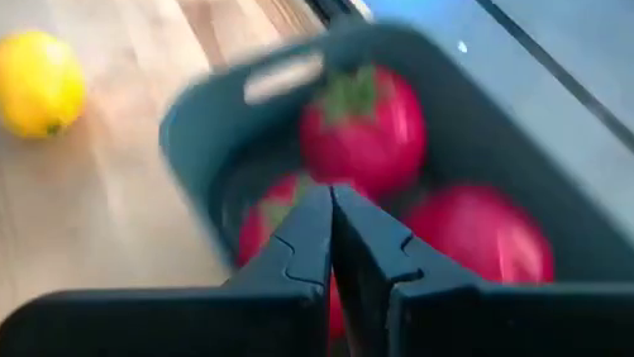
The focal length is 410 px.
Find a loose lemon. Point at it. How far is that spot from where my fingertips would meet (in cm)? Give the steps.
Where the fingertips would meet: at (336, 200), depth ≈ 10.9 cm
Loose lemon: at (34, 82), depth ≈ 21.1 cm
Forward = object depth - fingertip depth = 21.1 - 10.9 = 10.2 cm
Right of the fingertips ≈ -14.6 cm
Down from the fingertips ≈ -4.3 cm
Straight-line distance = √(forward² + right² + down²) = √(10.2² + (-14.6)² + (-4.3)²) = 18.3 cm
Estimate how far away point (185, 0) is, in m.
0.311
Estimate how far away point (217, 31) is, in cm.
29.8
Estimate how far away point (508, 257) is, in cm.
15.9
